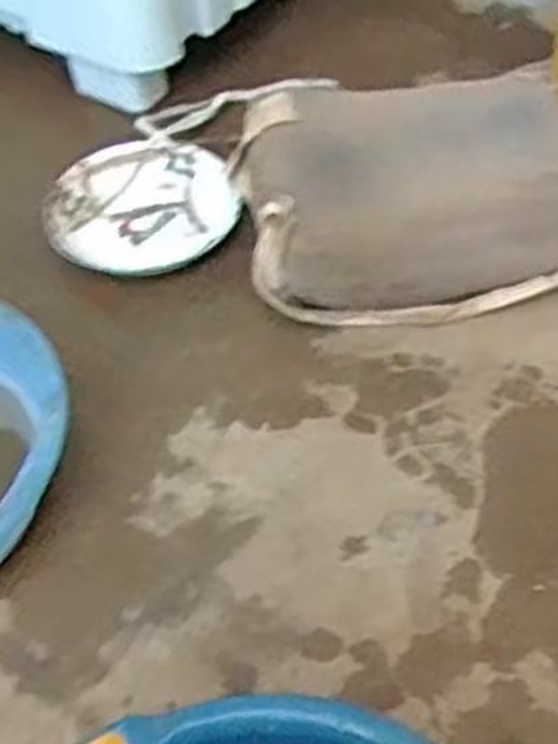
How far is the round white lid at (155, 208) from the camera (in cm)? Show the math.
Edge pixels: (44, 207), (243, 207)
Physical size ~ 20.8 cm
Apparent size = 243 - 44 = 199 px
Focal length ~ 930 px
Depth = focal length * physical size / apparent size = 930 * 20.8 / 199 = 97.2 cm
